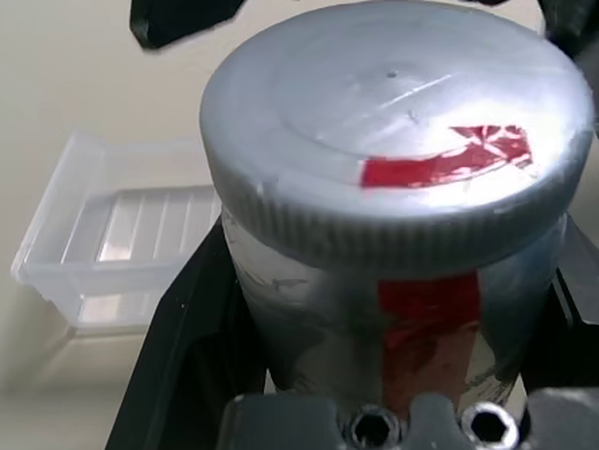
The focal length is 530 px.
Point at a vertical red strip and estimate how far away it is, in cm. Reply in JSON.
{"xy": [428, 342], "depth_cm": 7.3}
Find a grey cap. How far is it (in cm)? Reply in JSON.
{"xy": [395, 138], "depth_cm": 6.8}
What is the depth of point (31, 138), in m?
0.314
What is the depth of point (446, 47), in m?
0.084
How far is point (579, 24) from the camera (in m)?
0.096
